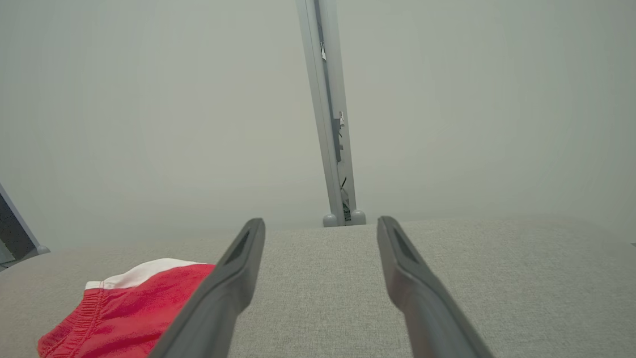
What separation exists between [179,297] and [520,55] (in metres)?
0.738

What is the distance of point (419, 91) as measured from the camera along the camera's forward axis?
0.632 m

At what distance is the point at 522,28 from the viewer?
22.23 inches

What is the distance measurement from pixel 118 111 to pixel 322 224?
1.966 feet

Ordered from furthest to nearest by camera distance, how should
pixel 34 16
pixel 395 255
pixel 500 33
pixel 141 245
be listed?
pixel 34 16 > pixel 500 33 > pixel 141 245 > pixel 395 255

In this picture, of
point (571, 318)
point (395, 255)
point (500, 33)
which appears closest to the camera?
point (395, 255)

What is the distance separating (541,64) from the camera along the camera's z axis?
0.582 m

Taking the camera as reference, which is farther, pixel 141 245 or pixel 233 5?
pixel 233 5

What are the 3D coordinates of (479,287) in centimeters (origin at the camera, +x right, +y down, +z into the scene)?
(16.8, 11.3, 28.2)

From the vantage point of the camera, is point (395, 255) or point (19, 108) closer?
point (395, 255)

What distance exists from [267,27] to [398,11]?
0.890 feet

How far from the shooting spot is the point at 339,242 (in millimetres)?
413

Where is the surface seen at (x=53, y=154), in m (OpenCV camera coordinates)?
(-0.741, -0.069, 0.763)

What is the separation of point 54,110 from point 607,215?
144.1 centimetres

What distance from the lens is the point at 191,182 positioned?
2.507 ft

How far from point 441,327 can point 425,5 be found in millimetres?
660

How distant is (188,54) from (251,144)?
0.788 ft

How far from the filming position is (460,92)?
622 mm

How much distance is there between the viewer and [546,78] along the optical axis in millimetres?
589

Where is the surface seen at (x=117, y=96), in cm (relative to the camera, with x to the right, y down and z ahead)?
(-49.7, -20.3, 69.5)

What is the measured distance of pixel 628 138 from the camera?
1.987 ft

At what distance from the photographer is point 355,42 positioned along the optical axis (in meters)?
0.615
